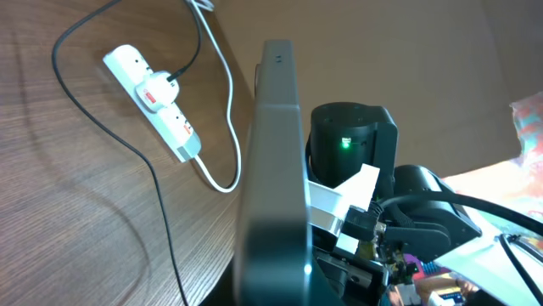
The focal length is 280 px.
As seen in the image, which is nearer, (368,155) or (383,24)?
(368,155)

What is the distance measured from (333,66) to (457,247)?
0.65 meters

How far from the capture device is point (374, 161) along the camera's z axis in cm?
22.9

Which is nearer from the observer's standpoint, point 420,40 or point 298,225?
point 298,225

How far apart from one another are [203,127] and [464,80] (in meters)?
0.69

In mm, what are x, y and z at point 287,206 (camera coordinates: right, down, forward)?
(3, 12, 62)

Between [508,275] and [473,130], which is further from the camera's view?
[473,130]

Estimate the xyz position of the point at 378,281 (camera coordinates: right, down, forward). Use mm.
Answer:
(71, 85, 182)

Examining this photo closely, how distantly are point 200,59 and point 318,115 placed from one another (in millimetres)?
520

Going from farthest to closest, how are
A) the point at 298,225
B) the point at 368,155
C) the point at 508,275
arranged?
the point at 508,275 → the point at 368,155 → the point at 298,225

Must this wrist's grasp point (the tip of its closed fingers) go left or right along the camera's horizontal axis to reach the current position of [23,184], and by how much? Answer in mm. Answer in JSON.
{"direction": "left", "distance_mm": 245}

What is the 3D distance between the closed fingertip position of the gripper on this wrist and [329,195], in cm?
6.6

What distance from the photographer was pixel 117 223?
0.34 meters

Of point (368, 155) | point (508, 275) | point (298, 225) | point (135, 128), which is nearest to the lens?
point (298, 225)

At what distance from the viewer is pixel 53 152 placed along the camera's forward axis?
0.30m

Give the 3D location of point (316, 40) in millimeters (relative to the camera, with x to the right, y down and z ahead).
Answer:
(126, -325, 788)

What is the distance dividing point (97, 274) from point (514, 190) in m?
2.75

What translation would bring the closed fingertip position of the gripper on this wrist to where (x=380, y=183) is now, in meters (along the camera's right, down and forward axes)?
(0.094, -0.008, 0.141)

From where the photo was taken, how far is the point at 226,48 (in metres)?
0.82

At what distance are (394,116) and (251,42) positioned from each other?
1.573 ft

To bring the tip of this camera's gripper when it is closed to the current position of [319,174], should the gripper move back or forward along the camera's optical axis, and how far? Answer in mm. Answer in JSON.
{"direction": "forward", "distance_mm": 142}

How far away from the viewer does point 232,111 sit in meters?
0.73

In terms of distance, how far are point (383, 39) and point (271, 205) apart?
31.98 inches

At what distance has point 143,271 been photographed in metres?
0.35

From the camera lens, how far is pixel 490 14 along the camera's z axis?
0.67 metres

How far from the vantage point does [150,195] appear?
0.40 m

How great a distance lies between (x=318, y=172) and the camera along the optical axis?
237 mm
